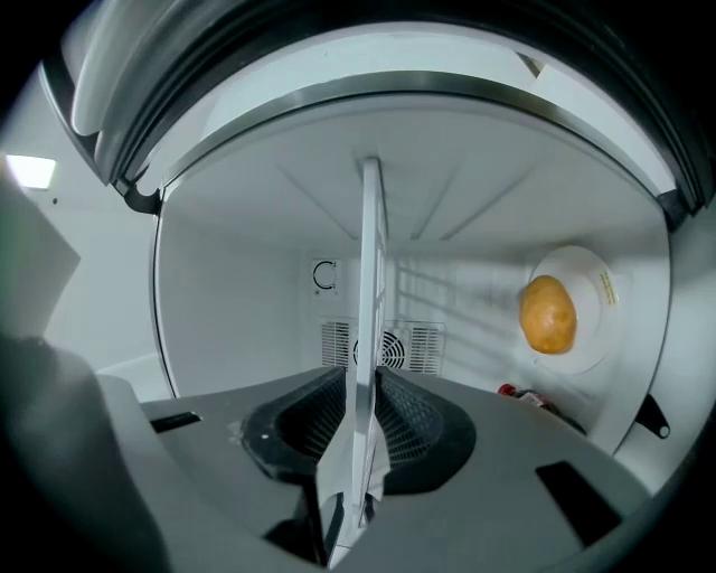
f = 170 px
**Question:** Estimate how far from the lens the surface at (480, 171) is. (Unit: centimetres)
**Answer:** 7.3 centimetres

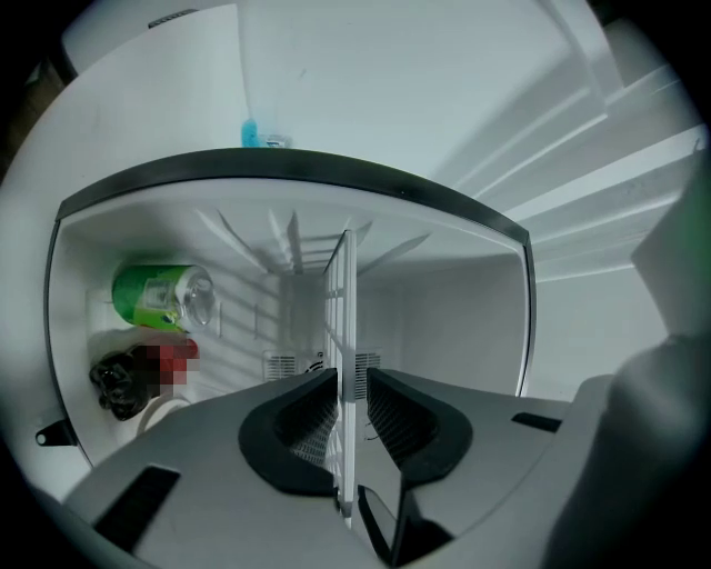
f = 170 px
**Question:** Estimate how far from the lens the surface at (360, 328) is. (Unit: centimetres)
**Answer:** 29.3 centimetres

